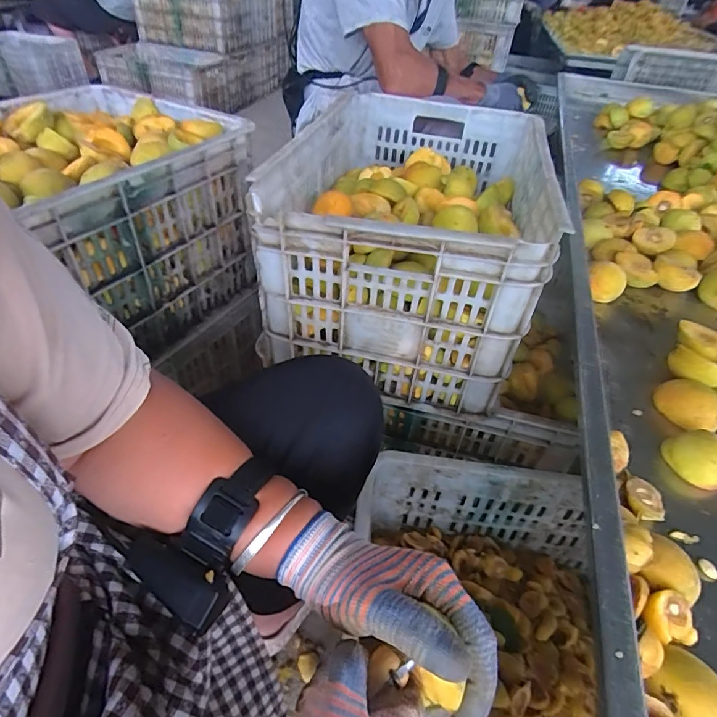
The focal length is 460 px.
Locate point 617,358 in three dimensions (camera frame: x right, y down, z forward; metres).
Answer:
(0.325, 0.000, 0.572)

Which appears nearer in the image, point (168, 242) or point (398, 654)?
point (398, 654)

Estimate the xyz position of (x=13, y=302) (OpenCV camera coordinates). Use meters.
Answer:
(-0.164, -0.027, 0.216)

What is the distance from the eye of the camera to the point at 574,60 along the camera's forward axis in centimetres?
223.5

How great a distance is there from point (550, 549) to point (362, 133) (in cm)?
84.4

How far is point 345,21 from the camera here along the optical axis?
971mm

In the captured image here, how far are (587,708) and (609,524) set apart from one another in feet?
1.325

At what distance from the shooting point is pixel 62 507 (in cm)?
21.6

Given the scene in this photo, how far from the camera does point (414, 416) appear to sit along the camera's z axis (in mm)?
743

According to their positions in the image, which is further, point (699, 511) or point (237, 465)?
point (699, 511)

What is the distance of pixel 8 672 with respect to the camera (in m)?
0.217

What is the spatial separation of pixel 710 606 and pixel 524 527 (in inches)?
12.55

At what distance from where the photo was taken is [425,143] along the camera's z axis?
91.0 centimetres

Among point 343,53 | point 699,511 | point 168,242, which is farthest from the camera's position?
point 343,53

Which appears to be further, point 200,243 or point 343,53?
point 343,53

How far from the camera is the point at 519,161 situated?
898 millimetres

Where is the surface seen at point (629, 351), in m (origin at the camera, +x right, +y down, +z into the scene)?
(0.349, -0.009, 0.587)

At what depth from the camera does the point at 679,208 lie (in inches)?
32.55

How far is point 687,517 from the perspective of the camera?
408 mm

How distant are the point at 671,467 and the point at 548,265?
0.233m

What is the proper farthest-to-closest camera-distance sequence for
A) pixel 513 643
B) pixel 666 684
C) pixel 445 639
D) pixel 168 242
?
1. pixel 168 242
2. pixel 513 643
3. pixel 666 684
4. pixel 445 639

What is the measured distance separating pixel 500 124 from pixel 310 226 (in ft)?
1.884

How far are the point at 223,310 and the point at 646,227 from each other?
75.1 cm
